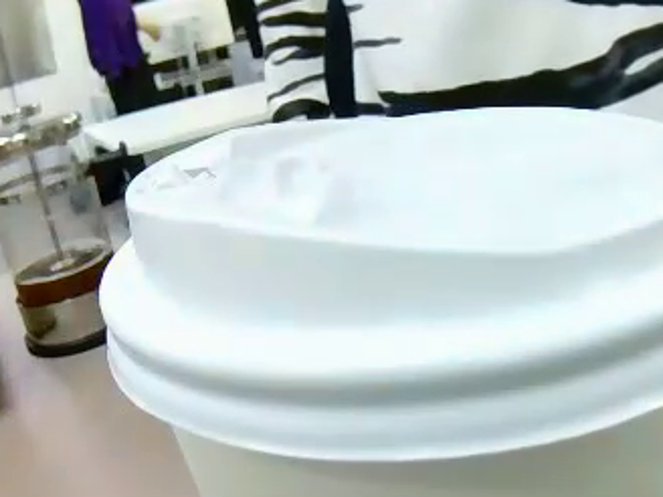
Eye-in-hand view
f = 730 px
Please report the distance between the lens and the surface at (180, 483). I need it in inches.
About 13.9in.

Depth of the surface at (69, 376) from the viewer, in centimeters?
Roughly 49.8cm from the viewpoint.

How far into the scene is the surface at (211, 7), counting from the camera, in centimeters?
Roughly 484.7cm.

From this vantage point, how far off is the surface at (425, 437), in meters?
0.065m.

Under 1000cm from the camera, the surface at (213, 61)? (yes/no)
yes

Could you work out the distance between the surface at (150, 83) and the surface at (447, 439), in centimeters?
About 422.0cm apart.

